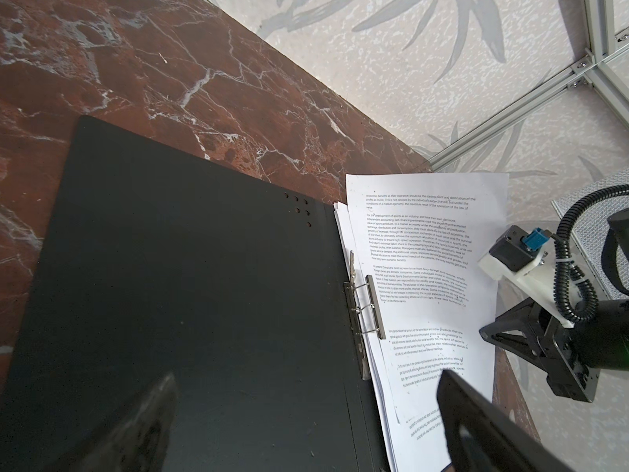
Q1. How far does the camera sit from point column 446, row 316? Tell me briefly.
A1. 36 cm from the camera.

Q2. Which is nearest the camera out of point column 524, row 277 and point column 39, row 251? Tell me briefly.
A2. Point column 39, row 251 is in front.

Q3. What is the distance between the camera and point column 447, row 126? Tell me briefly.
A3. Estimated at 72 cm.

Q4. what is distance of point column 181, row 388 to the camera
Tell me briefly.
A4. About 17 cm.

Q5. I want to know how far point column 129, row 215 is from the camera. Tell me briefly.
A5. It's roughly 19 cm from the lens.

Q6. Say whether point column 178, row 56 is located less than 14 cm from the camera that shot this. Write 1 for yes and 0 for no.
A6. 0

